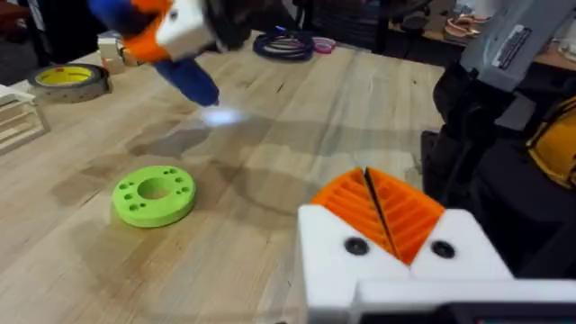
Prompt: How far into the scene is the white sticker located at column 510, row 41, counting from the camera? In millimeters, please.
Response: 345

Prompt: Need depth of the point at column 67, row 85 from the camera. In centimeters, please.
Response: 52.6

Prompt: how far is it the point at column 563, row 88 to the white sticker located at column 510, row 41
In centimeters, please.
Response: 144.5

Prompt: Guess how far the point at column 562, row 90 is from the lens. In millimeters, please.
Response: 1394

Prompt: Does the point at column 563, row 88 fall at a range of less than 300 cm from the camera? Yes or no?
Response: yes

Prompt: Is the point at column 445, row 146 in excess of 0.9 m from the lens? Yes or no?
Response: no

